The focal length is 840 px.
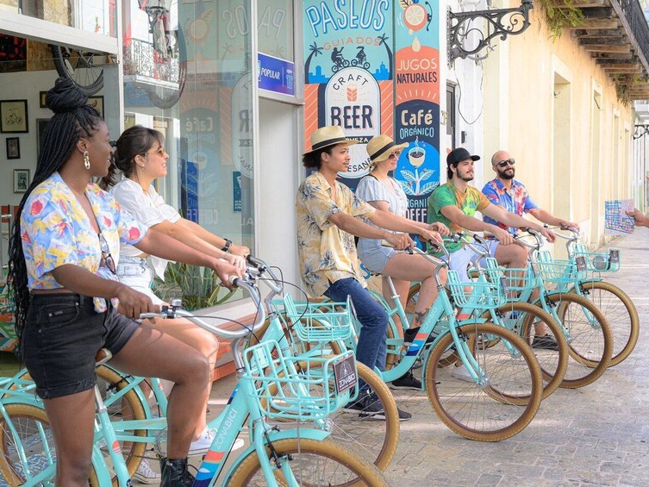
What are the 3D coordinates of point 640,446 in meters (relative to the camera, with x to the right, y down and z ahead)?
(1.85, 1.19, 4.87)

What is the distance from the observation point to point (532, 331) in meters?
5.73

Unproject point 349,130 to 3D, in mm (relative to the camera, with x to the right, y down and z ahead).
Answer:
(243, -1095, 8115)

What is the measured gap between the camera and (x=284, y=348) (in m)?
3.74

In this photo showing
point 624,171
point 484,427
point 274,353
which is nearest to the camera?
point 274,353

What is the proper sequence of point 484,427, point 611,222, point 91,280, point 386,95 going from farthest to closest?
point 386,95 > point 611,222 > point 484,427 > point 91,280

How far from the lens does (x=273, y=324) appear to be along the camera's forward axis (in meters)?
3.58

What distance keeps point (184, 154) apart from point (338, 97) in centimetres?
203

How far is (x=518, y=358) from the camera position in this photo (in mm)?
4850

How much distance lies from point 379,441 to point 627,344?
323cm

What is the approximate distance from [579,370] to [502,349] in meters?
1.86

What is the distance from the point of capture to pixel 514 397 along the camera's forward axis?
5127 mm

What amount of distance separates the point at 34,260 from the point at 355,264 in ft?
9.01

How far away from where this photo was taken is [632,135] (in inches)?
1273

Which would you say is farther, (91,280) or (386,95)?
(386,95)

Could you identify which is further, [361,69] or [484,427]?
[361,69]

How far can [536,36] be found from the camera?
498 inches

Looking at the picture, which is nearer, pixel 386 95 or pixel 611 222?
pixel 611 222

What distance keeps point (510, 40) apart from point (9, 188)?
261 inches

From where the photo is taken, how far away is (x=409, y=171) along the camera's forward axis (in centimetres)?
801

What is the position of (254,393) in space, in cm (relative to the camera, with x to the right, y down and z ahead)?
(-24, 52, 292)

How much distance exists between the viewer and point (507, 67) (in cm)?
1064

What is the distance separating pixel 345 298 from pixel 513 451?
52.0 inches
